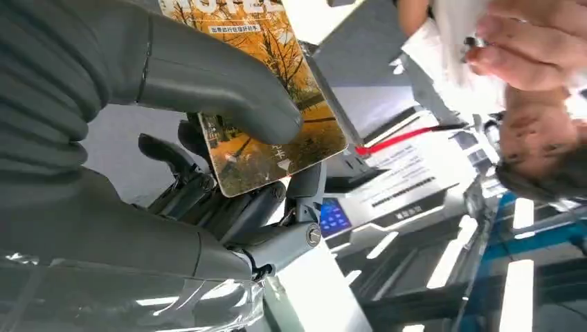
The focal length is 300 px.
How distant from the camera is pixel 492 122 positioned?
1706 millimetres

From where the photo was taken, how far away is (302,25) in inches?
19.20
